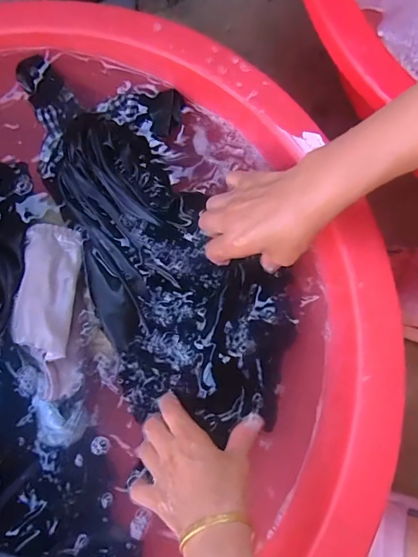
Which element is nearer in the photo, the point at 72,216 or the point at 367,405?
the point at 367,405

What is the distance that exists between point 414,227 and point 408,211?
0.82 inches

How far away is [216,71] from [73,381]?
0.333 m

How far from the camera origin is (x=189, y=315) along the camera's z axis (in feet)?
1.314

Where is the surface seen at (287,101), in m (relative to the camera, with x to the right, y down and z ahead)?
(0.074, -0.169, 0.393)

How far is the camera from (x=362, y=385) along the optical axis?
0.334 meters

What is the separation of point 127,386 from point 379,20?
18.83 inches

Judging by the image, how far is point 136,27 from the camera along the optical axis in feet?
1.379

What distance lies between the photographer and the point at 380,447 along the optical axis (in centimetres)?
32.7

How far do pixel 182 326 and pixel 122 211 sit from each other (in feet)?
0.429

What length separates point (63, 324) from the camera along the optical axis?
38.4 centimetres

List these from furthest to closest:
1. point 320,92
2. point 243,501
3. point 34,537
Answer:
point 320,92
point 34,537
point 243,501

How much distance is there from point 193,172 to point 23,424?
0.976 ft

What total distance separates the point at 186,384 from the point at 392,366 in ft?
0.601

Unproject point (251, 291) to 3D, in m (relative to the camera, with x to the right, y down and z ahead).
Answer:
(0.042, 0.013, 0.403)

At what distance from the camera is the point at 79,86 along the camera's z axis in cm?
45.9

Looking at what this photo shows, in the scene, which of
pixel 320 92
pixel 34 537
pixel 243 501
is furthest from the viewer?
pixel 320 92

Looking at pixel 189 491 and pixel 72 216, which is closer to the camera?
pixel 189 491

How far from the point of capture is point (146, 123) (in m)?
0.442

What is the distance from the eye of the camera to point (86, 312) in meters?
0.403

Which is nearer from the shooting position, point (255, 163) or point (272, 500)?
point (272, 500)

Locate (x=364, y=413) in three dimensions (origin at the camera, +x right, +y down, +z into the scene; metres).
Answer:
(0.126, 0.109, 0.333)

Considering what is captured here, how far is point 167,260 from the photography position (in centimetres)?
40.9
